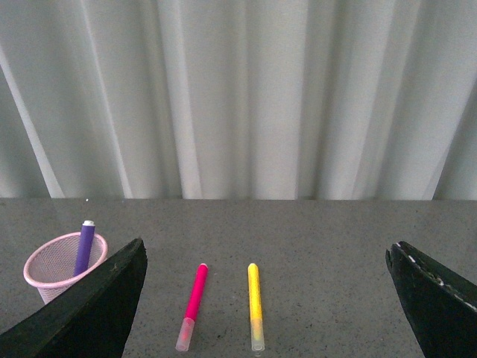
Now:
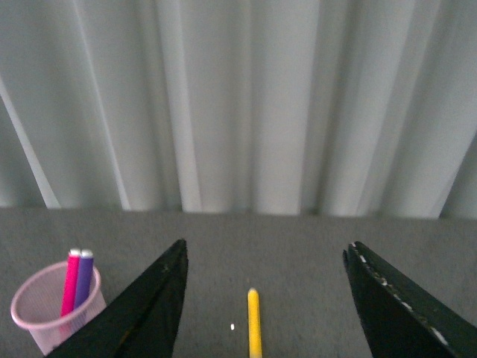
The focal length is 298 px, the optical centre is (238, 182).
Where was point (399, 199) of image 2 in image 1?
[393, 183]
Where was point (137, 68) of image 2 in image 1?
[139, 57]
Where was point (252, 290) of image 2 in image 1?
[252, 265]
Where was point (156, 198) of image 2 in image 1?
[158, 185]
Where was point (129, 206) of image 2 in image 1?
[131, 194]
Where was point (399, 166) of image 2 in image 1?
[392, 150]
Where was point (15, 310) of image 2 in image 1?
[27, 271]
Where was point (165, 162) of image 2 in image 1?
[166, 150]
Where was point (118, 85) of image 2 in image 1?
[120, 72]
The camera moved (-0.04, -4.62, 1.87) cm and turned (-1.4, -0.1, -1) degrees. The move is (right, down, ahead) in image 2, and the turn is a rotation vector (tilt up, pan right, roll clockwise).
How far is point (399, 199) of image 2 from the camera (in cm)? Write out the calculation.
Match in image 1: (393, 183)
Lens distortion: small
With the camera's turn undone = (393, 183) rotated by (1.4, 0.1, 1) degrees = (394, 178)
Shift in y = 178 - 199 = -21 px
Pixels from centre = 178 - 182 = -4 px
Depth = (focal length × move down - pixels from centre × move ahead) / shift = (298 × (-4.62) - (-4) × 1.87) / (-21) = (-1376.76 - (-7.48)) / (-21) = -1369.28 / (-21) = 65.2 cm
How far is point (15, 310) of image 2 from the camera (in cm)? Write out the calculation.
Match in image 1: (27, 271)
Lens distortion: small
With the camera's turn undone = (27, 271) rotated by (1.4, 0.1, 1) degrees = (28, 259)
Shift in y = 259 - 310 = -51 px
Pixels from centre = 259 - 182 = 77 px
Depth = (focal length × move down - pixels from centre × move ahead) / shift = (298 × (-4.62) - 77 × 1.87) / (-51) = (-1376.76 - 143.99) / (-51) = -1520.75 / (-51) = 29.8 cm
